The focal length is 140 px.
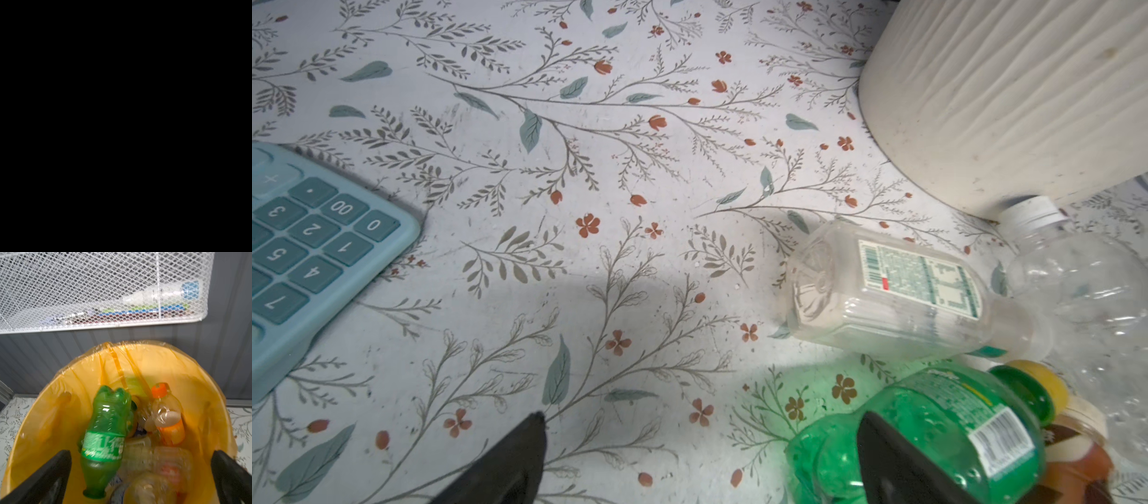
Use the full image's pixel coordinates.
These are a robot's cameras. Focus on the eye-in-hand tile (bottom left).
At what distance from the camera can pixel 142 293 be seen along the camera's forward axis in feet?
0.737

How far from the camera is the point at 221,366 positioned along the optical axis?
39.1 cm

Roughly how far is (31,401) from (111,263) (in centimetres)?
64.4

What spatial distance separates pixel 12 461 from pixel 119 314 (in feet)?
0.726

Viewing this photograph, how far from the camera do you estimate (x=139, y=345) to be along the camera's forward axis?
0.265 meters

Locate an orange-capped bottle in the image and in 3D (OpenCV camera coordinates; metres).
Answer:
(167, 420), at (0.081, 0.075, 0.271)

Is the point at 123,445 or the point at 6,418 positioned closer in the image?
the point at 123,445

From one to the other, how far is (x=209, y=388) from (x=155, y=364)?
114mm

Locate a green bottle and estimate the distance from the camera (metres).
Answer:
(105, 428), 0.185 metres

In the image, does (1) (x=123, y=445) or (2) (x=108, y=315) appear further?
(2) (x=108, y=315)

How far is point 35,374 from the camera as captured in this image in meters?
0.618

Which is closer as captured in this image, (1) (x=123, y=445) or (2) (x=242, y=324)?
(1) (x=123, y=445)

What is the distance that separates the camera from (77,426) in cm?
29.7

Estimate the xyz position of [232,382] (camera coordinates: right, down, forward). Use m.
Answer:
(0.340, 0.014, 0.425)

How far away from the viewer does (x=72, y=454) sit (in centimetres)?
27.4

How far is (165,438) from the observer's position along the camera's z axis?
28.3cm

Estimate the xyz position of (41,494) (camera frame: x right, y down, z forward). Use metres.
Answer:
(-0.039, 0.052, 0.074)

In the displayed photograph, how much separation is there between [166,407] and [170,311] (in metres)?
0.164

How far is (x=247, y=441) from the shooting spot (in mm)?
372
